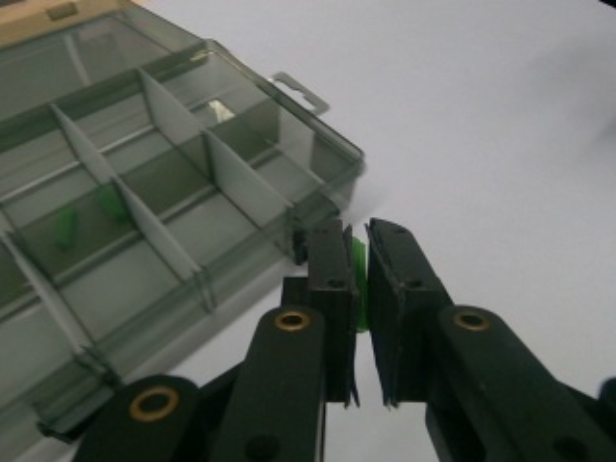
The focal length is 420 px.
Depth of the point at (x=484, y=45) from the viewer, in cm?
Roughly 34.7 centimeters from the viewpoint.
Which has more distance from the camera: the point at (x=62, y=62) or the point at (x=20, y=420)?
The more distant is the point at (x=62, y=62).
Distance of the point at (x=251, y=110) from the lens, in cm?
Approximately 22.0 centimeters.
what is distance of the point at (x=160, y=62) to the camera
Report lengths in cm.
Estimated at 24.0 centimeters.
how far away is the point at (x=101, y=378) from the camera in this shot
Report lengths in cm.
Roughly 15.3 centimeters.
